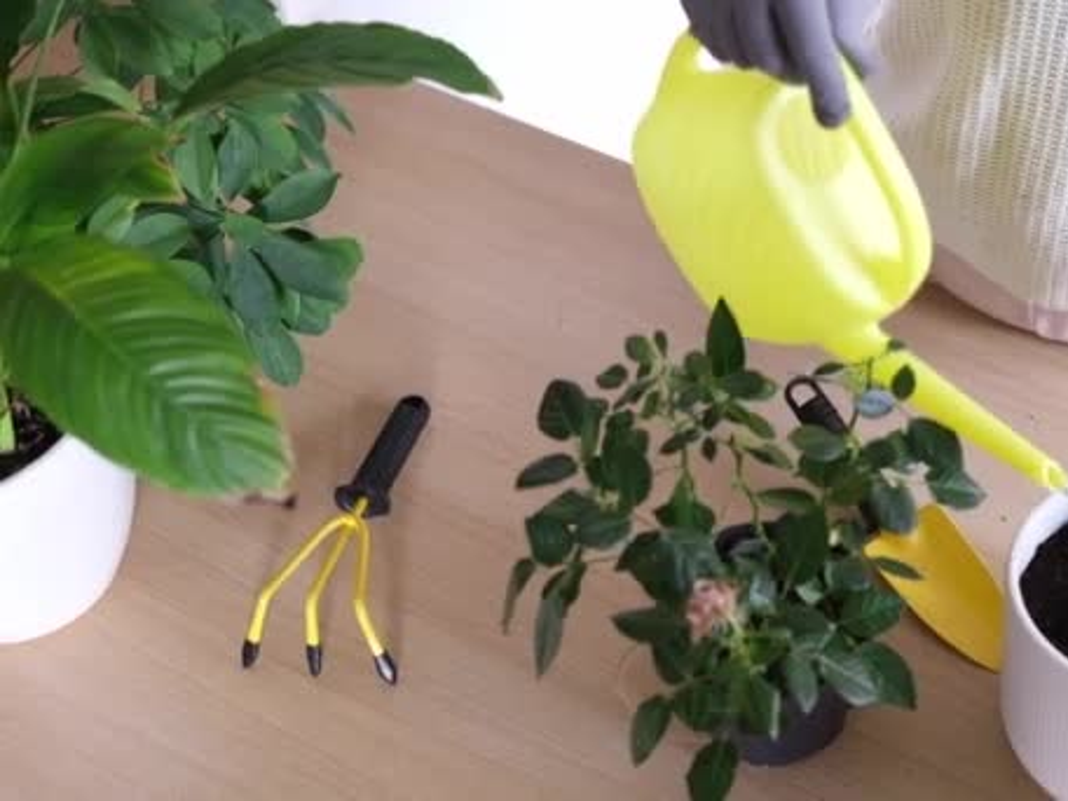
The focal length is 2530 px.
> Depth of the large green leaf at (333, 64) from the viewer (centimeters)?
about 136.3 cm
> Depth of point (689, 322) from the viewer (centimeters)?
about 172.7 cm
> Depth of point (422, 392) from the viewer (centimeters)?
about 170.5 cm
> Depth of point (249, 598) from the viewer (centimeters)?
about 159.4 cm
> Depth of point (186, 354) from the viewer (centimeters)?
about 125.3 cm
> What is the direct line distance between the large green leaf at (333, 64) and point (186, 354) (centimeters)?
about 20.1 cm
